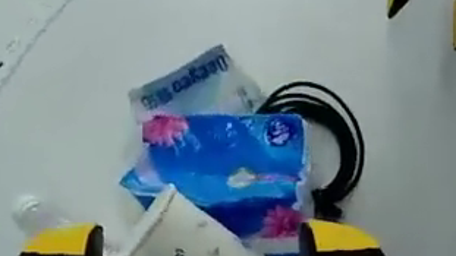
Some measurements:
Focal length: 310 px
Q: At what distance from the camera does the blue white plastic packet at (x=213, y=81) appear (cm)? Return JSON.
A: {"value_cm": 29.5}
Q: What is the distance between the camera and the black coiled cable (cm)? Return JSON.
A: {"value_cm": 26.6}
